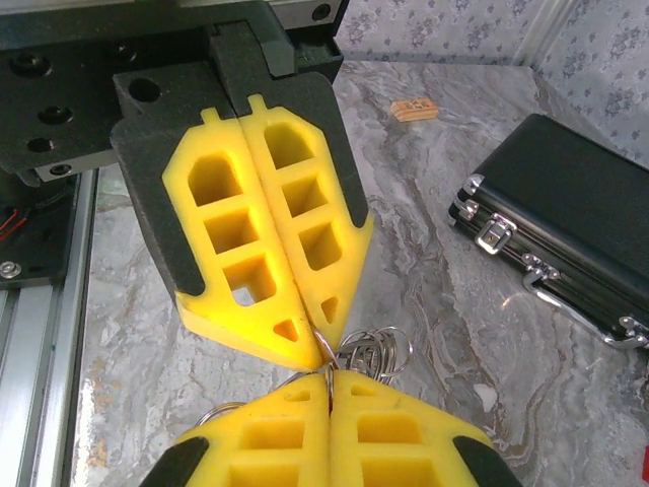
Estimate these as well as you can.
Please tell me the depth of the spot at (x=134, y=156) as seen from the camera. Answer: 78 mm
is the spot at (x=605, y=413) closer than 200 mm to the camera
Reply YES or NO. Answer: NO
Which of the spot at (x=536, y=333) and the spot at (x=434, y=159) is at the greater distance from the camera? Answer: The spot at (x=434, y=159)
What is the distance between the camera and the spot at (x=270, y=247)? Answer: 89 mm
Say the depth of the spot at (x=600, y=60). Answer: 640 mm
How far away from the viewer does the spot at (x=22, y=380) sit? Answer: 265 mm
